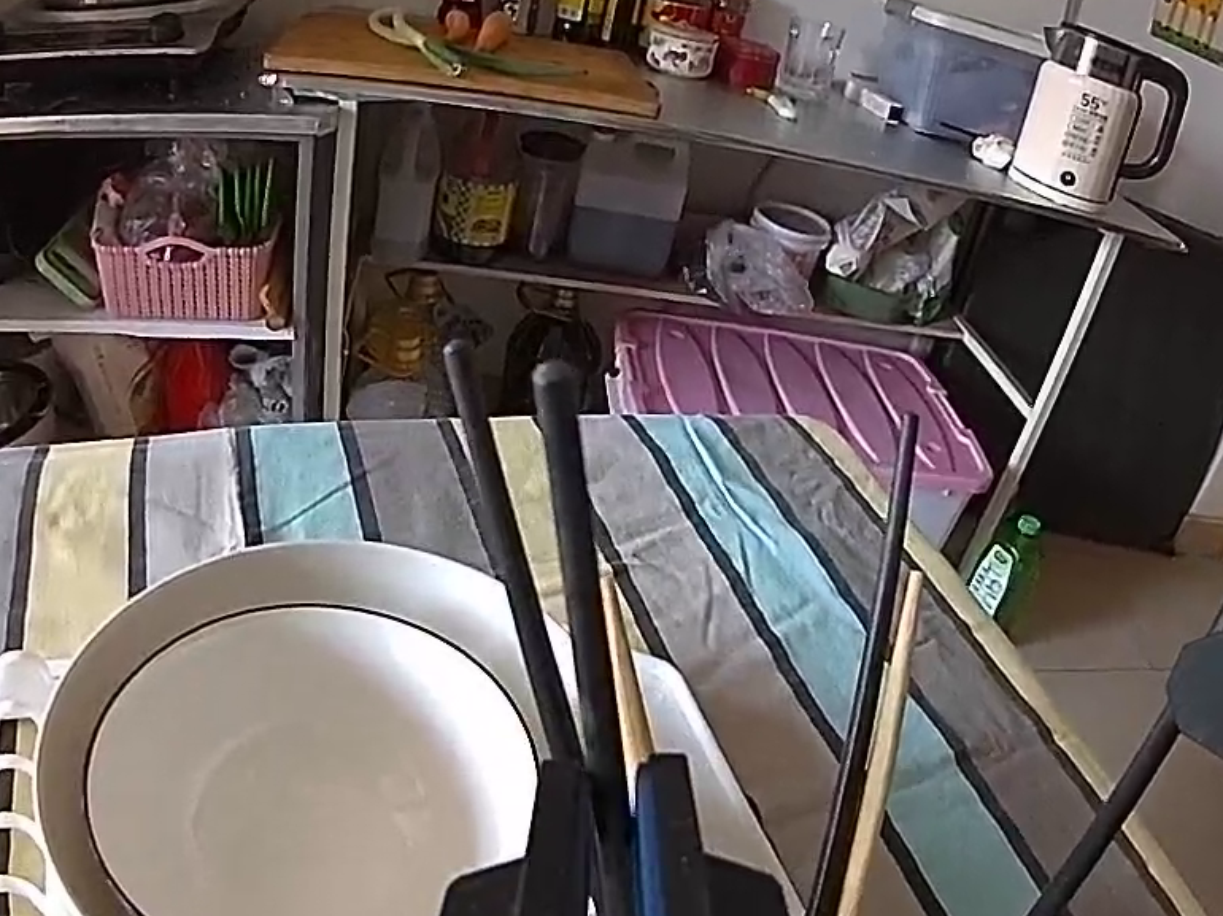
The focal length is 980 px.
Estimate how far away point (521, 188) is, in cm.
125.2
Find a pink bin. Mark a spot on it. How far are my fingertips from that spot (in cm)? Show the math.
Where the fingertips would meet: pixel (602, 786), depth ≈ 13.1 cm
Pink bin: pixel (677, 364), depth ≈ 127.7 cm
Ahead = object depth - fingertip depth = 127.7 - 13.1 = 114.6 cm
Right of the fingertips ≈ 9.7 cm
Down from the fingertips ≈ -25.7 cm
Total distance = √(ahead² + right² + down²) = √(114.6² + 9.7² + (-25.7)²) = 117.8 cm
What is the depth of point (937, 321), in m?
1.412
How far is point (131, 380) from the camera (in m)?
1.149
